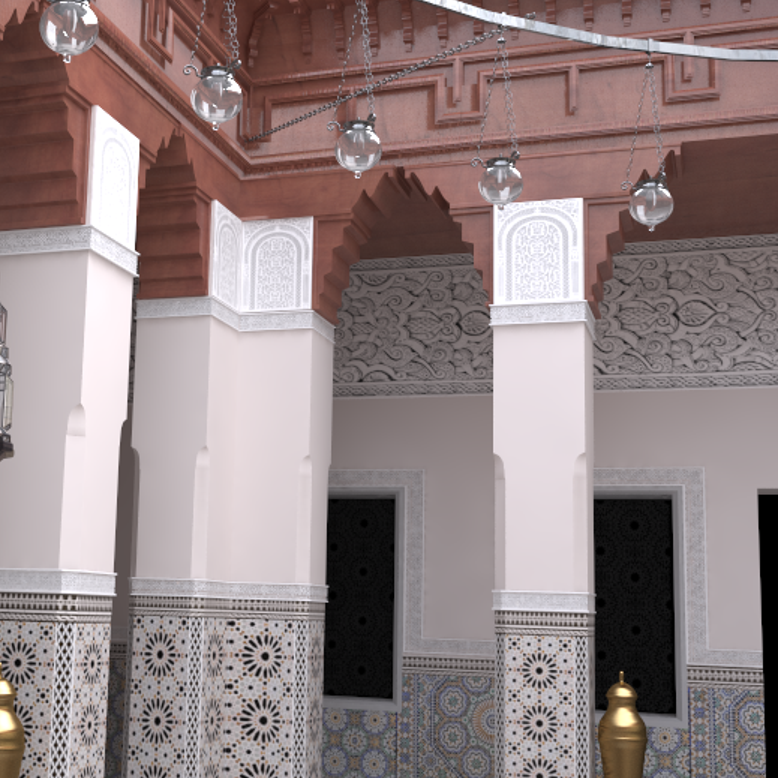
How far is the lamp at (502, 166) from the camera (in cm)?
239.9
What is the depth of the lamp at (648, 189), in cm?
248.8
